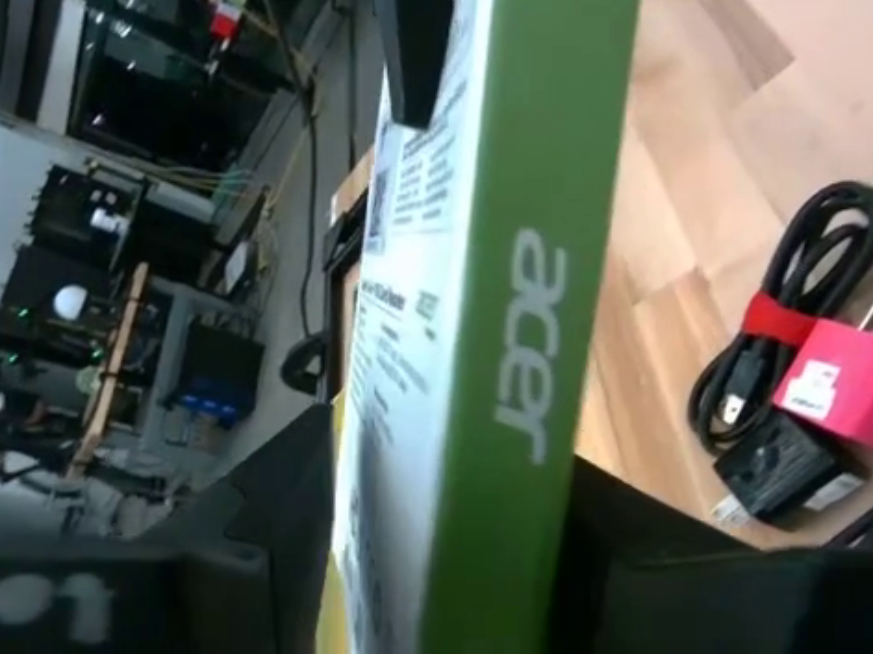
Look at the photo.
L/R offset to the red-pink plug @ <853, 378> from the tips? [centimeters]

17.7 cm right

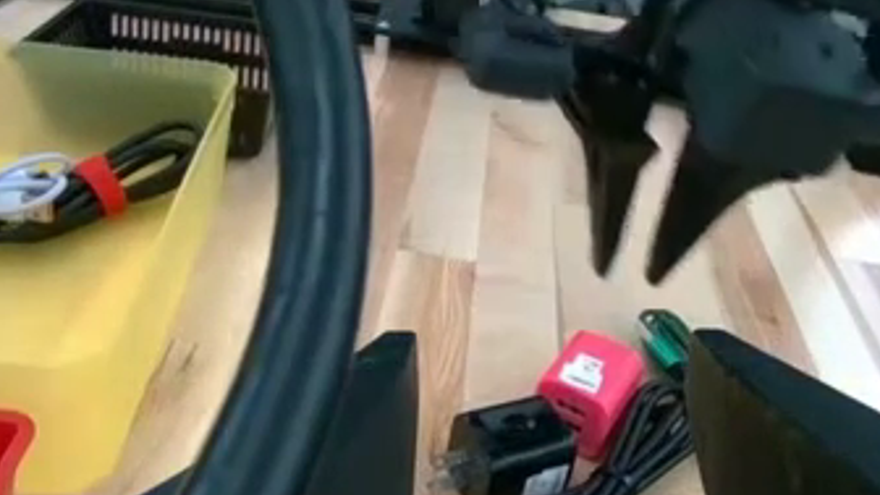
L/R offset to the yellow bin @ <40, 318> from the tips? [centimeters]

20.7 cm left

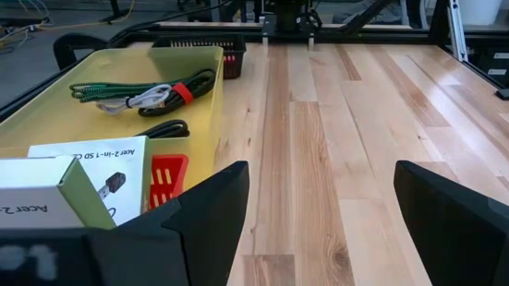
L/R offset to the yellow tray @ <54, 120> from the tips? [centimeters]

28.5 cm left

